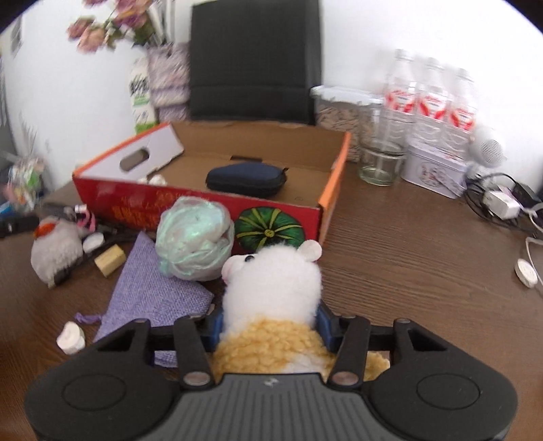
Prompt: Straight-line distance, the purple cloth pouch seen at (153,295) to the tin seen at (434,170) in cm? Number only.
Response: 40.9

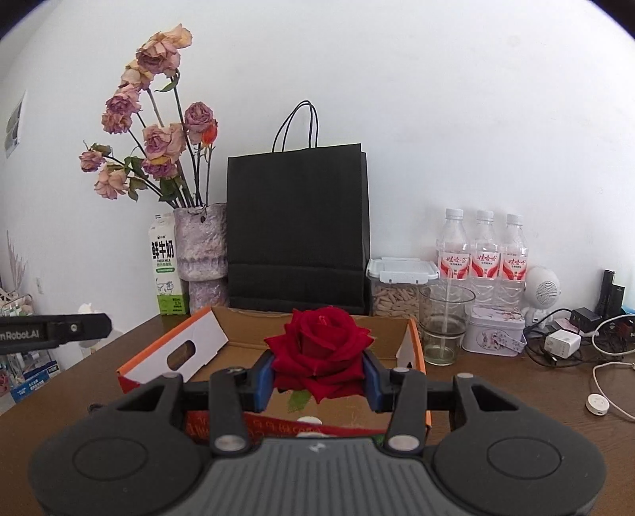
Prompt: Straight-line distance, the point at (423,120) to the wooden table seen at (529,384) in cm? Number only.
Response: 48.4

